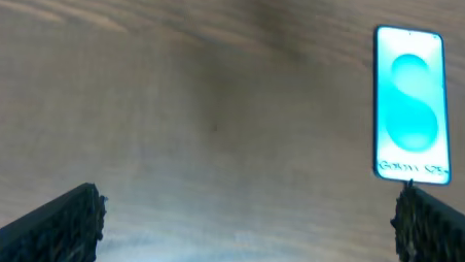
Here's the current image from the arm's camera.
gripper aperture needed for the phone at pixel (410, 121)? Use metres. 0.074 m, roughly.
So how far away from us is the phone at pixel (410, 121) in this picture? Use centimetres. I'd say 33.1 cm.
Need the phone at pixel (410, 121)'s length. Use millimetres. Around 153 mm long.
